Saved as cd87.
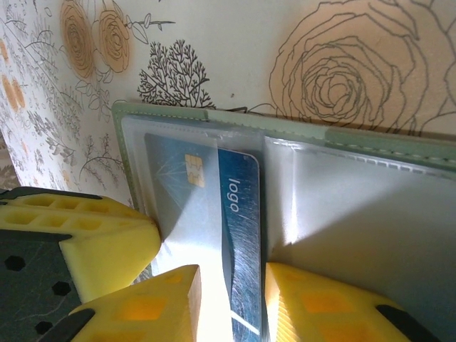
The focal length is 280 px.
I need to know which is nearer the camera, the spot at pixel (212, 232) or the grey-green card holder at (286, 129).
The nearer to the camera, of the spot at pixel (212, 232) and the grey-green card holder at (286, 129), is the grey-green card holder at (286, 129).
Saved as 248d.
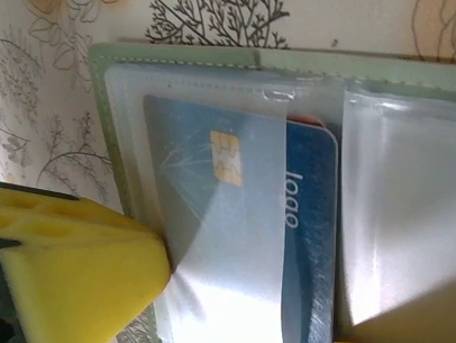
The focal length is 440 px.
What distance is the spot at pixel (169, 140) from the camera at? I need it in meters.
The z-distance from the camera to the spot at pixel (169, 140) is 0.109 meters.
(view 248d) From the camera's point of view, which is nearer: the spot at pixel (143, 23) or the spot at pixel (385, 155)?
Comparing the spot at pixel (143, 23) and the spot at pixel (385, 155), the smaller distance from the camera belongs to the spot at pixel (385, 155).
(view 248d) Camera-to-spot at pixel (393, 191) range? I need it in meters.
Relative to the camera, the spot at pixel (393, 191) sits at a depth of 0.070 meters.
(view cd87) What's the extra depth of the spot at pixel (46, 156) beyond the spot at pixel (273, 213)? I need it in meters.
The additional distance from the camera to the spot at pixel (46, 156), beyond the spot at pixel (273, 213), is 0.189 meters.
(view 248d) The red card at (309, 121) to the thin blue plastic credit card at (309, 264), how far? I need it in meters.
A straight line from the red card at (309, 121) to the thin blue plastic credit card at (309, 264) would be 0.029 meters long.
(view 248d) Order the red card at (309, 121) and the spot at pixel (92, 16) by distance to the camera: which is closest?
Checking the red card at (309, 121) against the spot at pixel (92, 16), the one with less depth is the red card at (309, 121).
